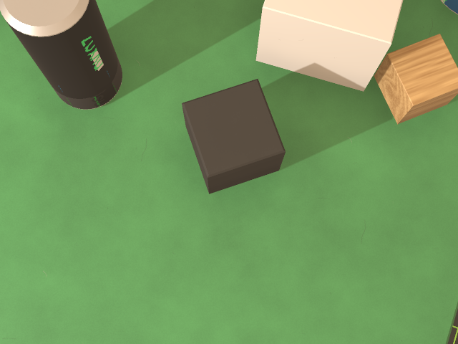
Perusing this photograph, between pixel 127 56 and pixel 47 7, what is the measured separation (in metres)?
0.139

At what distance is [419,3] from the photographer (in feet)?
1.699

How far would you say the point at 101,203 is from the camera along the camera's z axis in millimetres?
477

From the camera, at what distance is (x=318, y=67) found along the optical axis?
0.481m

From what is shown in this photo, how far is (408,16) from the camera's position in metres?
0.515

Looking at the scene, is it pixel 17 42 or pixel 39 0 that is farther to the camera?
pixel 17 42

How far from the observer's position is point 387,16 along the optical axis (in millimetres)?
420

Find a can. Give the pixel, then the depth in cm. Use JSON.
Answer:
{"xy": [68, 48], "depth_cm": 38.9}

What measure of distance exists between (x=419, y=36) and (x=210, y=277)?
250 millimetres

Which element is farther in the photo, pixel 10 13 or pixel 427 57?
pixel 427 57

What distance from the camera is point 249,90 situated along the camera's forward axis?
44.1 centimetres

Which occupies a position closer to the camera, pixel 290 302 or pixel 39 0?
pixel 39 0

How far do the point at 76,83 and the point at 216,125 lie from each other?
0.099 m

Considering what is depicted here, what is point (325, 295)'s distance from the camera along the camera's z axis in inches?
18.22

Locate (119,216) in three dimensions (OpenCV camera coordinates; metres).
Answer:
(-0.080, 0.032, 0.475)

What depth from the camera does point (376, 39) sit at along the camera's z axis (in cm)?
41.7

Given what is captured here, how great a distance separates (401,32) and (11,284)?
0.352m

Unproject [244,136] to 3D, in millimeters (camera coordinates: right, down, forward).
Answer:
(10, -24, 433)
